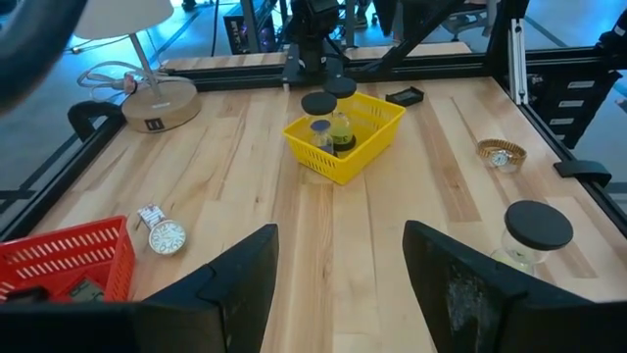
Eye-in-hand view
1. I want to touch the red basket at pixel <69, 255>. How should I move, in my own frame?
(1) right: 0.287 metres, down: 0.144 metres and forward: 0.204 metres
(2) right: 0.287 metres, up: 0.144 metres and forward: 0.204 metres
(3) left: 0.287 metres, up: 0.144 metres and forward: 0.204 metres
(4) left: 0.287 metres, down: 0.144 metres and forward: 0.204 metres
4
2. Please say if the yellow basket at pixel <373, 114> is on the left or right of the tool.
(1) right
(2) left
1
3. tcp to the yellow basket at pixel <373, 114> along the approach axis, how far
(1) 0.212 metres
(2) 0.773 metres
(3) 0.405 metres
(4) 1.474 metres
3
